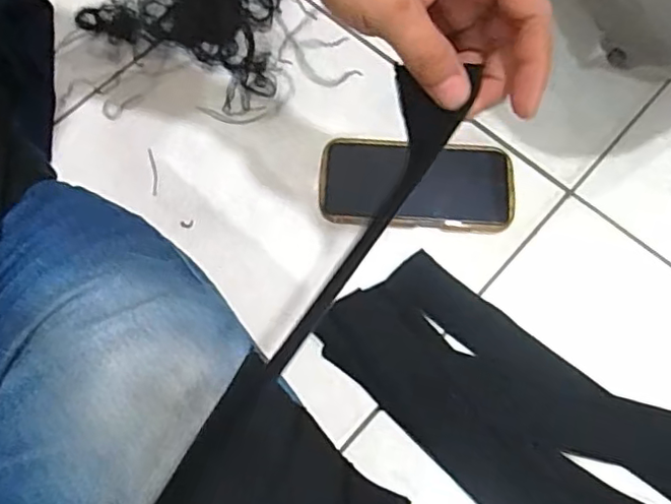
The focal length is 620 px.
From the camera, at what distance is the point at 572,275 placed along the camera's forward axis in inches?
20.87

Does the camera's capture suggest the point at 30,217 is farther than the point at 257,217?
No

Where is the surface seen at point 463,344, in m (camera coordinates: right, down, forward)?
(0.103, 0.075, 0.504)

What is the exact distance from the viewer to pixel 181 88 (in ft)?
1.945

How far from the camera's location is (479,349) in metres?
0.503

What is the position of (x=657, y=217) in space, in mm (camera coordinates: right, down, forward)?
(282, -30, 551)

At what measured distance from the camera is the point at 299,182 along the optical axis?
555 mm

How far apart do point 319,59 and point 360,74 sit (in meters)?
0.044

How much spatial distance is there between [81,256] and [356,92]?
32.0cm

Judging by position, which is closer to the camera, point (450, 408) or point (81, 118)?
point (450, 408)

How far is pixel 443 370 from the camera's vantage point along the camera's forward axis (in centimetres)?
49.7

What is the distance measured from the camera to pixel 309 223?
54.1cm

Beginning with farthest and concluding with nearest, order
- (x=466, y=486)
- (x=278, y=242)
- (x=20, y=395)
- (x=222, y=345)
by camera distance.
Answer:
(x=278, y=242), (x=466, y=486), (x=222, y=345), (x=20, y=395)

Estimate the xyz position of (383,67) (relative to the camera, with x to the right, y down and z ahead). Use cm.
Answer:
(4.6, -17.9, 60.5)

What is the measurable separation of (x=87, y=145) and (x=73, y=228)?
200mm

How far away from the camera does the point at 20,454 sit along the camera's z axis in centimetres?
33.3

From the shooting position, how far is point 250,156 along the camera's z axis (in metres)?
0.567

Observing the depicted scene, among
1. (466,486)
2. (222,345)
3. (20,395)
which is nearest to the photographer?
(20,395)

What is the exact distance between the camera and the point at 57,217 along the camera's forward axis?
1.280 feet

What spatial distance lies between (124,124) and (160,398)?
1.073 ft

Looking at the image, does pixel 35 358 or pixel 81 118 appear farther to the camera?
pixel 81 118

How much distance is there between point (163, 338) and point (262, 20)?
38.7 centimetres

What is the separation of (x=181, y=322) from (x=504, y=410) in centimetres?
26.3
